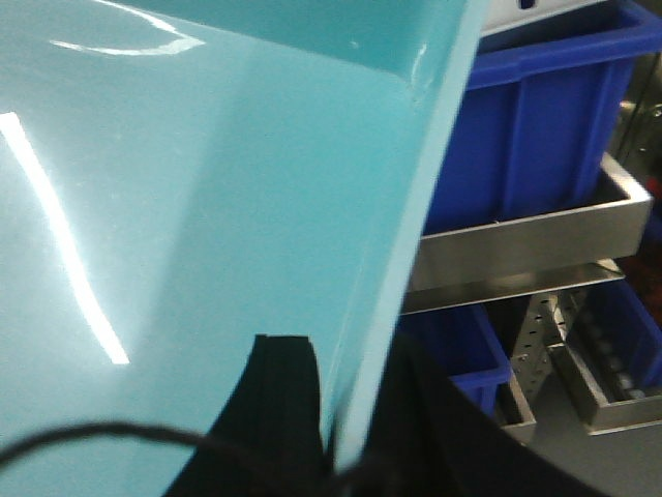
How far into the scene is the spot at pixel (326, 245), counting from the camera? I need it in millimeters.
194
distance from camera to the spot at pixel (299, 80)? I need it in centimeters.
20.6
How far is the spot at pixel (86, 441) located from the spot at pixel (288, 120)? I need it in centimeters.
13.7
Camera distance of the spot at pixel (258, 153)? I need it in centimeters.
20.0
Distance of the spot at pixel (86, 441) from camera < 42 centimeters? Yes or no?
Yes
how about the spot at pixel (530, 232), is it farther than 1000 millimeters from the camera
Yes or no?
No
